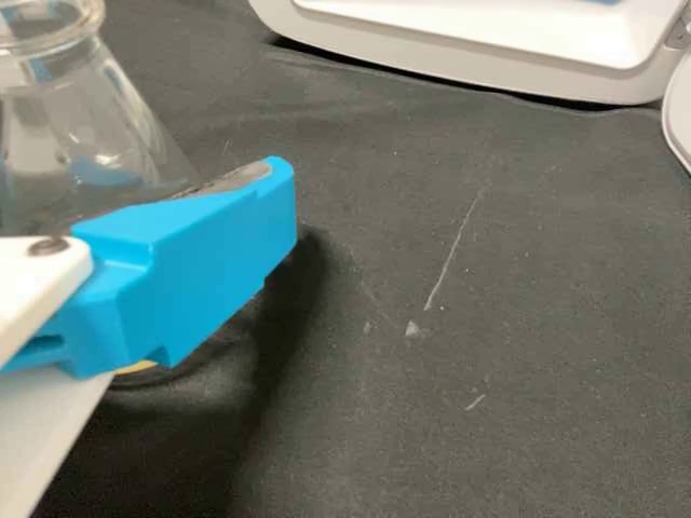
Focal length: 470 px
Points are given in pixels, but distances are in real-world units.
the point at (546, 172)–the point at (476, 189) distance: 4.8 cm
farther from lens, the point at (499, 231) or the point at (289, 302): the point at (499, 231)
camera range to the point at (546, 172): 25.7 cm
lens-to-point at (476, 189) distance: 24.0 cm
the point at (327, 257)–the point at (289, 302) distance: 2.8 cm
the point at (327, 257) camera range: 19.4 cm
